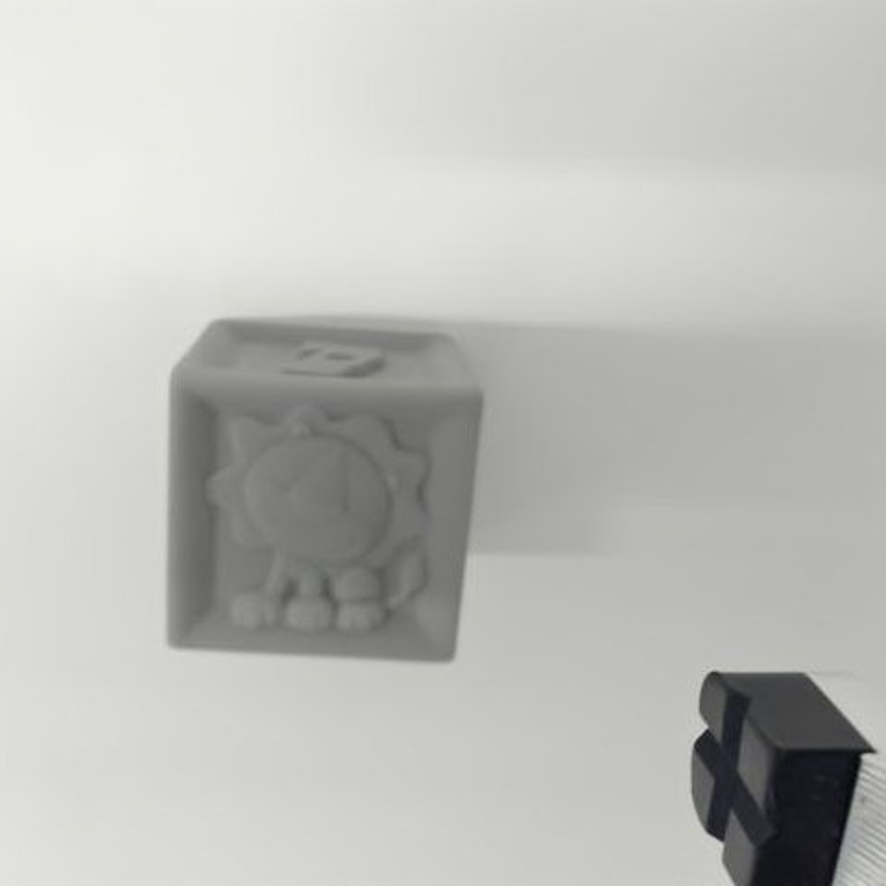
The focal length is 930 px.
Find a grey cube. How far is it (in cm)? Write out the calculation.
Pixel: (325, 438)
Edges: (171, 481), (471, 496)
Size in the image = √((471 − 171)² + (496 − 481)²) = 300 px
Physical size ≈ 5.3 cm
Distance from the camera = focal length × physical size / size in the image = 930 × 5.3 / 300 = 16.4 cm
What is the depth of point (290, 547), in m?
0.169
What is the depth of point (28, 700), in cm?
23.3
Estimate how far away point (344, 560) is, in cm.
17.0
